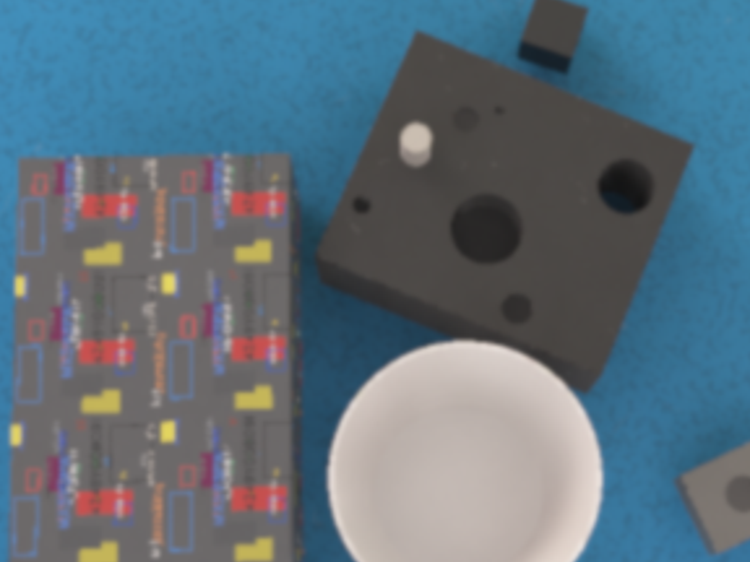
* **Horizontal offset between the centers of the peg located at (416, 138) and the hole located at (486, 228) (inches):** 1.9 inches
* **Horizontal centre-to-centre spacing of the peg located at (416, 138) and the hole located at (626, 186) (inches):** 3.9 inches
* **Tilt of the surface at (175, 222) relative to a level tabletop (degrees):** 0 deg
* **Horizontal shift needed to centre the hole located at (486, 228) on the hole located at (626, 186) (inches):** 2.7 inches
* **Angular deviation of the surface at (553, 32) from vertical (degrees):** 89 deg
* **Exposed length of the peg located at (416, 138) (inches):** 0.9 inches
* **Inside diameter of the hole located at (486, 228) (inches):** 1.3 inches
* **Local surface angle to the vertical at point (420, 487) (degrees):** 90 deg
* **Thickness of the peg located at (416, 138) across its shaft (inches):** 0.5 inches
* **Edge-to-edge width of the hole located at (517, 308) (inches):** 0.6 inches
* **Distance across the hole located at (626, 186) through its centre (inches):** 1.1 inches
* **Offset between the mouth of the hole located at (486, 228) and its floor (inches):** 1.0 inches
